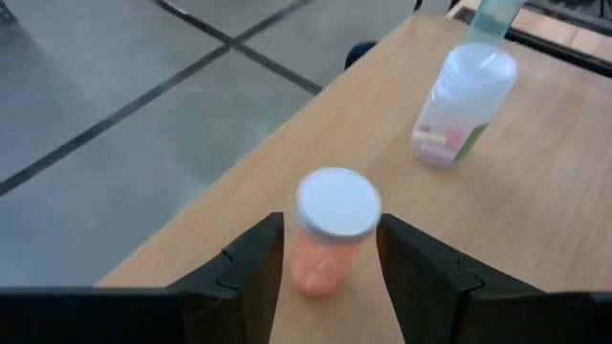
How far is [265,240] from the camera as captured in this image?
81mm

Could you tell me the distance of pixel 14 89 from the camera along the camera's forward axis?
1539 mm

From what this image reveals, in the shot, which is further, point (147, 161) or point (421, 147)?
point (147, 161)

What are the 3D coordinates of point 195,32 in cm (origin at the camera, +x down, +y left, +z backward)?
(-83.7, 66.0, -180.5)

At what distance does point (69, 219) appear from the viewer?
45.22 inches

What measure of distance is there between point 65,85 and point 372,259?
6.420ft

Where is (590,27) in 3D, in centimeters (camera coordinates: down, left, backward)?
(-23.2, -44.3, -48.3)

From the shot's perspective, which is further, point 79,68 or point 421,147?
point 79,68

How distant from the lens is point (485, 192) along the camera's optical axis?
16.6 centimetres

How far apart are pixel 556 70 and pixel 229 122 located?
131.2 cm

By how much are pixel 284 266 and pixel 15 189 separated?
1575mm

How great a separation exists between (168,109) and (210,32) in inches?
24.90

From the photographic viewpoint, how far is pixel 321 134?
0.622 feet

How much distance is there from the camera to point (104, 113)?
1.447m

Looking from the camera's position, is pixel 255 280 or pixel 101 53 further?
pixel 101 53

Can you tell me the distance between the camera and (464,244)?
0.150 m

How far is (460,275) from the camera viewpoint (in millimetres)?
64

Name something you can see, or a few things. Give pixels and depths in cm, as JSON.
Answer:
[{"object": "pink-red bottle", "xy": [329, 250], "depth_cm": 10.0}, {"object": "green label", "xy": [470, 142], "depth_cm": 16.6}]
